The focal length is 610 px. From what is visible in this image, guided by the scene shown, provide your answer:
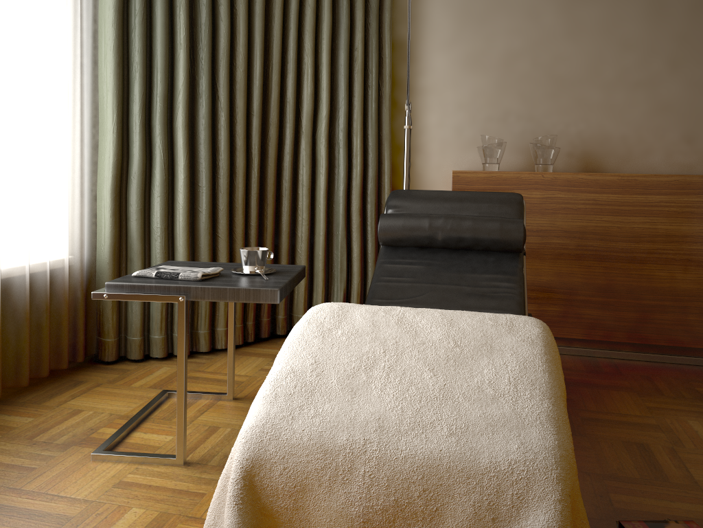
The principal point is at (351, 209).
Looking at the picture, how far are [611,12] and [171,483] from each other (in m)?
3.10

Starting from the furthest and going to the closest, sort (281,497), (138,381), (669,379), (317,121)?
1. (317,121)
2. (669,379)
3. (138,381)
4. (281,497)

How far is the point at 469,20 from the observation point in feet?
11.3

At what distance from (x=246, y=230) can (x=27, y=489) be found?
5.21ft

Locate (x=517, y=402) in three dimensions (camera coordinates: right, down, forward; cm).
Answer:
(32, 37, 115)

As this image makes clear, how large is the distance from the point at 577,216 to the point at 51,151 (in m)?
2.37

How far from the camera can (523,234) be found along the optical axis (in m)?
2.28

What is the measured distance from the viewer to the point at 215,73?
2.85 meters

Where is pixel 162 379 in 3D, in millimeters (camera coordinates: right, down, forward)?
(-778, 697, 2493)

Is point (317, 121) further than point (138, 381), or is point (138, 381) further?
point (317, 121)

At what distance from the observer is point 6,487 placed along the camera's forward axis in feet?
5.26

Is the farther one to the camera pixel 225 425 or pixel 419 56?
pixel 419 56

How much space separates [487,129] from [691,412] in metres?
1.77

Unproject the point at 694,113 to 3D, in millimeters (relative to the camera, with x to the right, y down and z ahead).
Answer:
(1818, -510, 3215)

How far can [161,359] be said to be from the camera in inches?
109

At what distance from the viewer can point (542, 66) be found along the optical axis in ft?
11.1

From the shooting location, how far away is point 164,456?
1.76 m

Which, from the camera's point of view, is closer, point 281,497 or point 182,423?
point 281,497

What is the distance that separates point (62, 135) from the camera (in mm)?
2426

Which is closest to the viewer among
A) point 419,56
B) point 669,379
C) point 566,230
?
point 669,379

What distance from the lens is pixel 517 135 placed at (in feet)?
11.2

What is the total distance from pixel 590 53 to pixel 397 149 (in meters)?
1.18

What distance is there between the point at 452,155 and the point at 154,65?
1702 mm
